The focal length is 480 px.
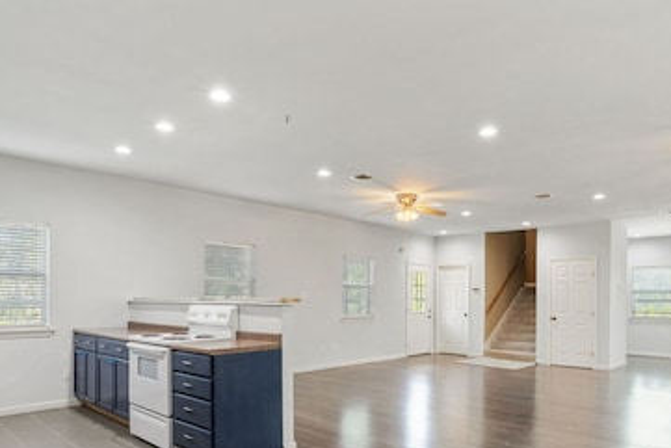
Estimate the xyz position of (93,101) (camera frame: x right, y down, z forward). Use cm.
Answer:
(-180, -88, 383)

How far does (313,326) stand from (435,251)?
411 cm

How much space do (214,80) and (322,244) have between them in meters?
5.22

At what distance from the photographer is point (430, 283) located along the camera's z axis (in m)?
10.7

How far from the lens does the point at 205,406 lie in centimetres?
349

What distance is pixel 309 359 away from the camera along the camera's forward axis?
802 centimetres

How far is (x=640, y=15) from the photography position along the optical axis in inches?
99.6

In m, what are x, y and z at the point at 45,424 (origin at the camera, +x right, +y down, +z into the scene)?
(-2.85, 2.00, 4.59)

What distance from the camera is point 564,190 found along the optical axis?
20.7 ft

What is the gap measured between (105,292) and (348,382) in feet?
11.6

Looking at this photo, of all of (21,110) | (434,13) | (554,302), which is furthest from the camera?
(554,302)

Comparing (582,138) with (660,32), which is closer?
(660,32)

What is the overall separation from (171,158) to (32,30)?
2450 millimetres

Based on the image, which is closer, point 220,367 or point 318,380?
point 220,367

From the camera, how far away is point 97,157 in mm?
5282

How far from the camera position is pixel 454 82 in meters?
3.33

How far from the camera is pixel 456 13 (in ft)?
8.43

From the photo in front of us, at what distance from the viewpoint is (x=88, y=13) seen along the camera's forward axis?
271 centimetres

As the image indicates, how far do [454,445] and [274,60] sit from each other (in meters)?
3.37

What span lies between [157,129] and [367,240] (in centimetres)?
549

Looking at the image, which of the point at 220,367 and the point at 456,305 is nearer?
the point at 220,367

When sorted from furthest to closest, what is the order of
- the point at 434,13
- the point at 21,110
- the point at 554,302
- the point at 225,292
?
1. the point at 554,302
2. the point at 225,292
3. the point at 21,110
4. the point at 434,13

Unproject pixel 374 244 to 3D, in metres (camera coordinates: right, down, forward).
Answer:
(0.80, 0.47, 9.45)
